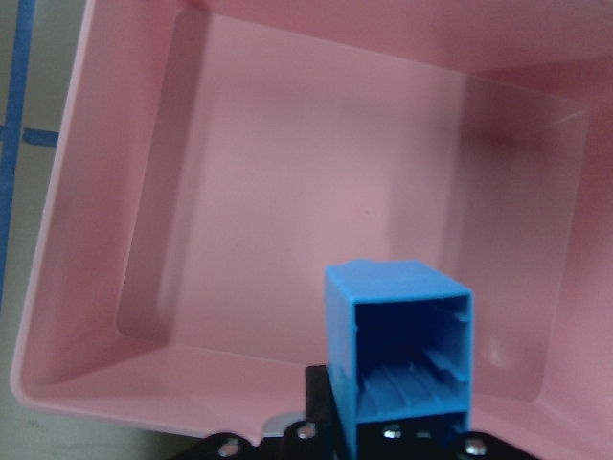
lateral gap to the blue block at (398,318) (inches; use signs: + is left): -0.8
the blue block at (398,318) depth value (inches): 6.4
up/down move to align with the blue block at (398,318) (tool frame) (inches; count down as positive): -1.0
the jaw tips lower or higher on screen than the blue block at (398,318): lower
